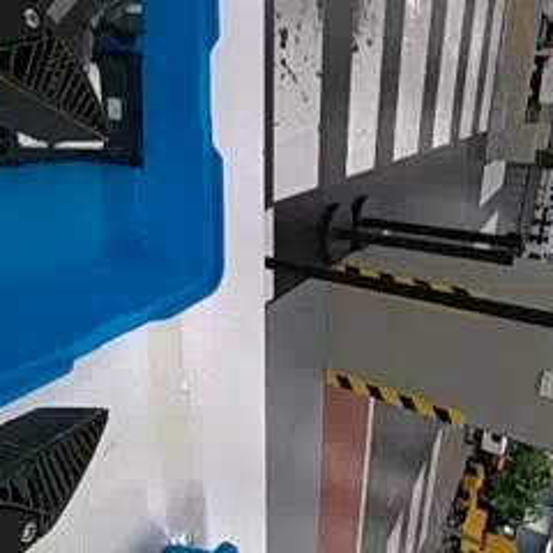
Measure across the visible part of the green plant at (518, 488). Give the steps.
Real size ≈ 89.7 cm
Edges: (496, 488), (542, 488)
Apparent size = 542 - 496 = 46 px
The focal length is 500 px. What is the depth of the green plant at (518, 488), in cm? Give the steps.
Depth = focal length · real size / apparent size = 500 · 89.7 / 46 = 975.0 cm
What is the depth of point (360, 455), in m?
3.84
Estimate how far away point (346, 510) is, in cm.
381.1
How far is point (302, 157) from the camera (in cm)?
222.7
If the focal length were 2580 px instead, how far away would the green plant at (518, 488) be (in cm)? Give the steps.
Depth = focal length · real size / apparent size = 2580 · 89.7 / 46 = 5031.0 cm
